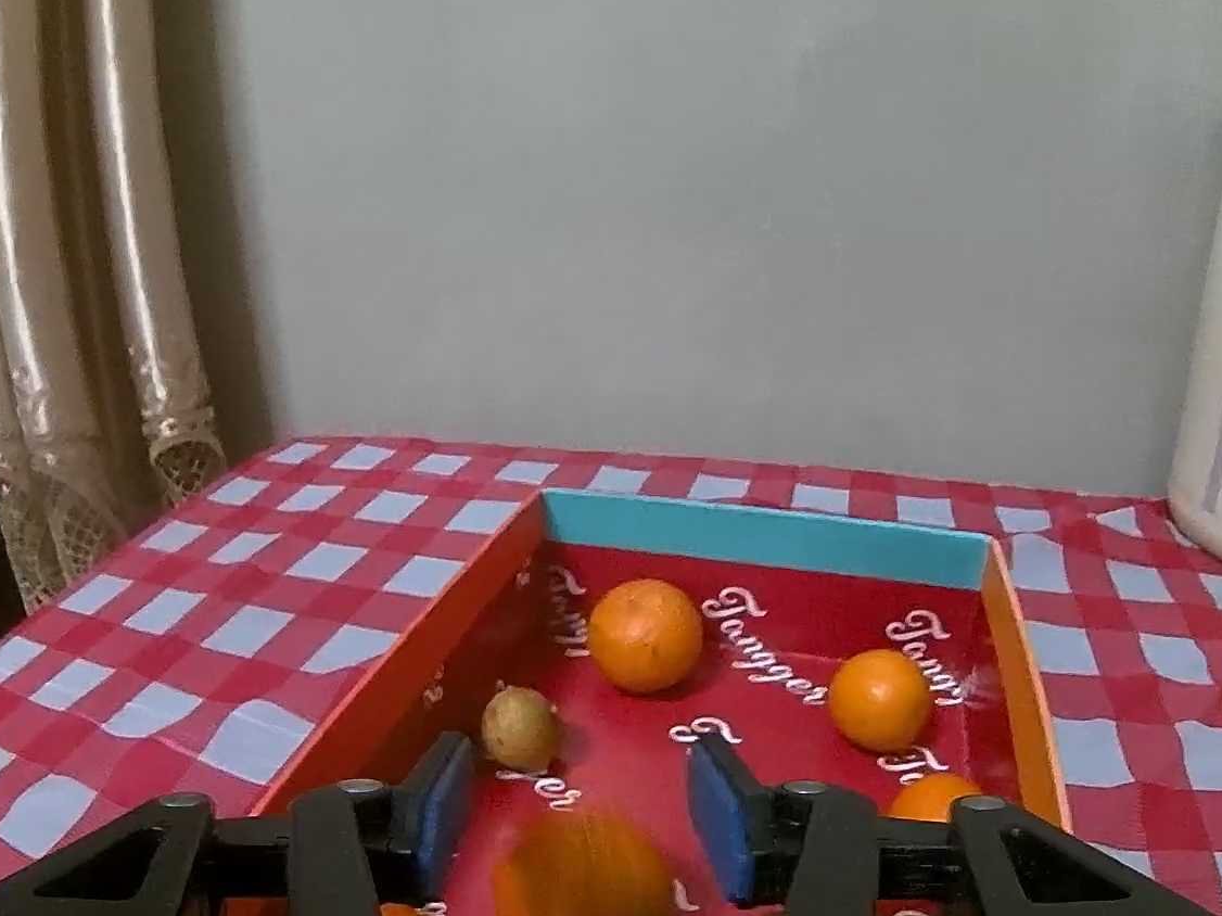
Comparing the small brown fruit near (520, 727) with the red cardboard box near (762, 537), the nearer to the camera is the small brown fruit.
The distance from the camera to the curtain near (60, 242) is 46 centimetres.
